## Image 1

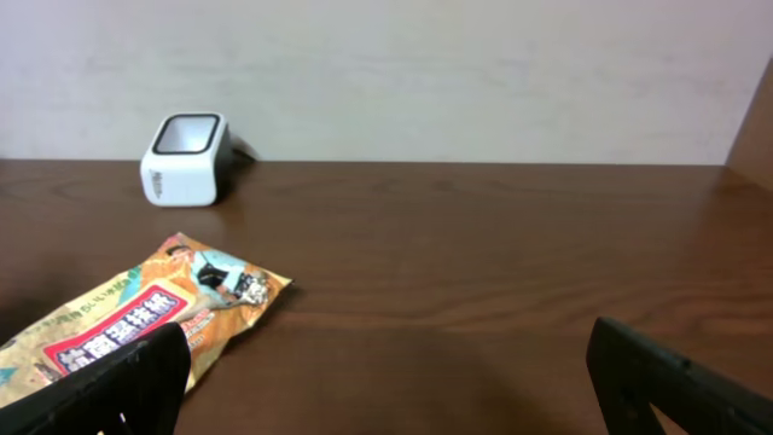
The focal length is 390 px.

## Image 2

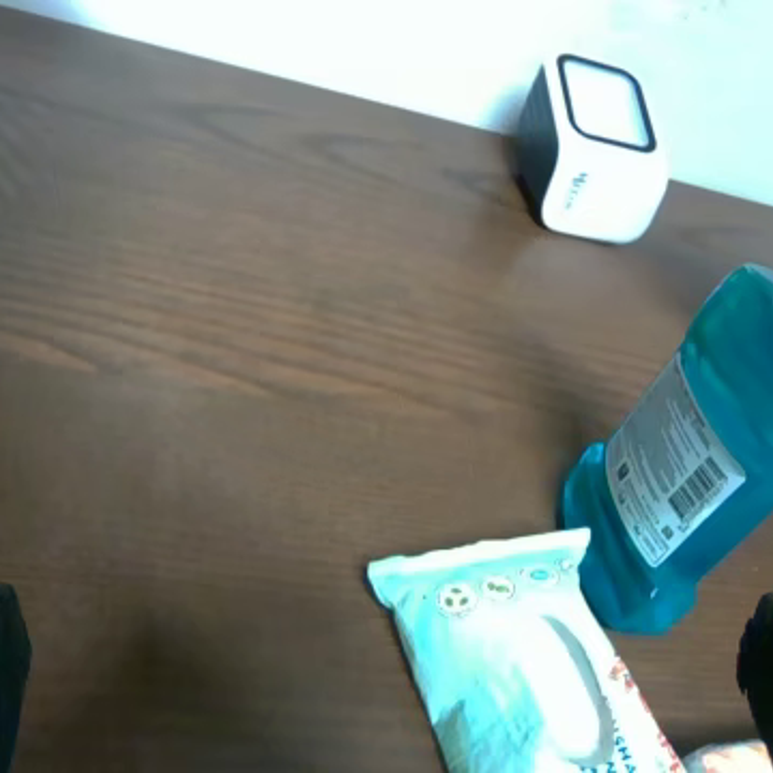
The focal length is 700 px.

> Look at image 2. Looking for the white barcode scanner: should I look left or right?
Right
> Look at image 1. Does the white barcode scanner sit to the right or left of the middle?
Left
